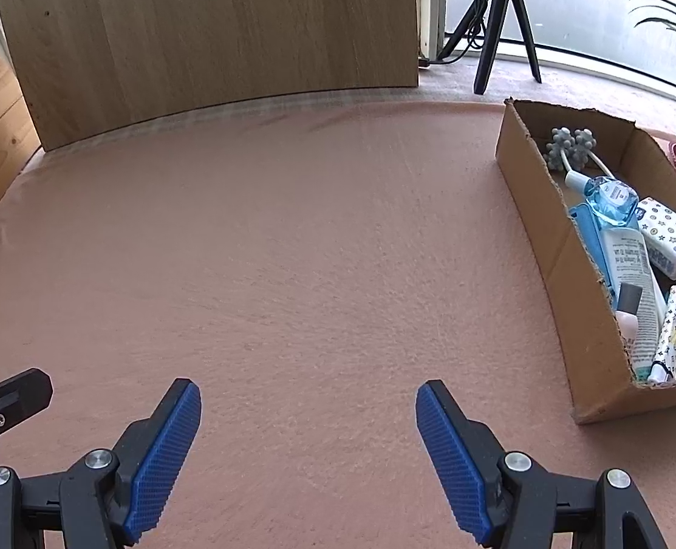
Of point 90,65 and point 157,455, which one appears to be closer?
point 157,455

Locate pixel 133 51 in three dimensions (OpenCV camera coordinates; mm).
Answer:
(-248, -284, 357)

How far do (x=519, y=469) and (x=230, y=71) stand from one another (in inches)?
18.57

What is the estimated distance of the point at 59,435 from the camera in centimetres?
18.4

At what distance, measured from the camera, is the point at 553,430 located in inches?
7.07

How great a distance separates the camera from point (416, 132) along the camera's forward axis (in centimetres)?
35.2

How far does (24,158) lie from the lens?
1.345 feet

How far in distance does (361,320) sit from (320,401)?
58 millimetres

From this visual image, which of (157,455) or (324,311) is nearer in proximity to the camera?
(157,455)

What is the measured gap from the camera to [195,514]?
16.2 cm

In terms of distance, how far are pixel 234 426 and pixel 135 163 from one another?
318 millimetres

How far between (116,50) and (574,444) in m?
0.595

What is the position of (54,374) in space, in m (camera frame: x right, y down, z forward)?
(-0.209, 0.074, 0.212)

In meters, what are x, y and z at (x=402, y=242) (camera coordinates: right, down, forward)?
(0.047, -0.024, 0.269)

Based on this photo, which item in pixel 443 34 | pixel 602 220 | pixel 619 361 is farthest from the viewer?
pixel 443 34

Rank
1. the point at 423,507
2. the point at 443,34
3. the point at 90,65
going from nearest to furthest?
the point at 423,507, the point at 90,65, the point at 443,34

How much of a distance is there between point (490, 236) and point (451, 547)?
0.701 ft

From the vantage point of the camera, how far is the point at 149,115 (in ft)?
1.383

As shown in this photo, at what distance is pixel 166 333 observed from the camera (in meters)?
0.231

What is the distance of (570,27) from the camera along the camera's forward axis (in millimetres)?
460

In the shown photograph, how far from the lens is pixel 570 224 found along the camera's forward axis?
0.191 meters

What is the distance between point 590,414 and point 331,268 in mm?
192

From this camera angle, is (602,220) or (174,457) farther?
(602,220)
